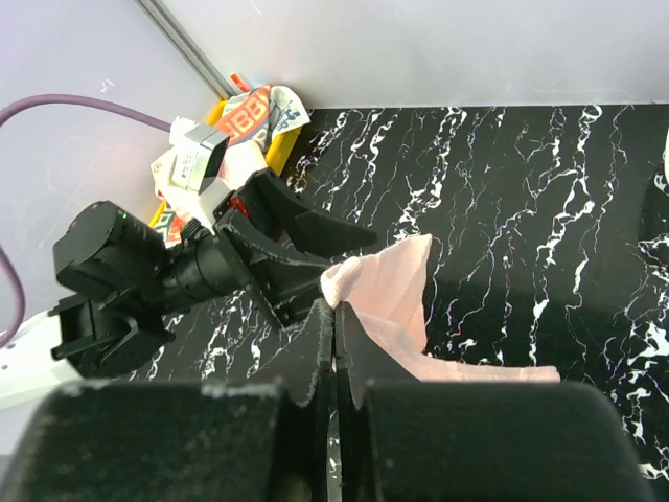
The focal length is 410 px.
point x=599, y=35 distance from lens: 0.532 meters
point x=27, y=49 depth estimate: 0.652 meters
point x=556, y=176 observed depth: 0.599 meters
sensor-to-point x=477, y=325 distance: 0.550 meters
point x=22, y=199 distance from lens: 0.684 meters
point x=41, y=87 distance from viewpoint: 0.675 meters
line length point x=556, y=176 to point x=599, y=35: 0.187 meters
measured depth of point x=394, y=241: 0.659 meters
